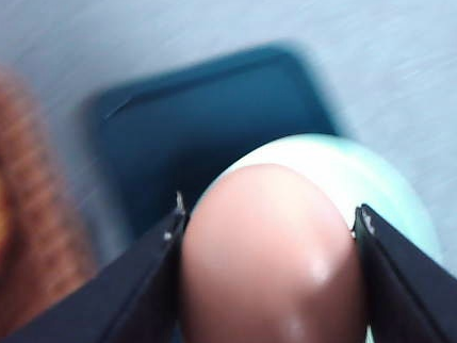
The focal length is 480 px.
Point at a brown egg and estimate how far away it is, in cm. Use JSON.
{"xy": [273, 284], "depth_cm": 9.5}
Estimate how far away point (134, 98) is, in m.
0.32
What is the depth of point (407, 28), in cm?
43.6
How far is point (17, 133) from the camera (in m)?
0.23
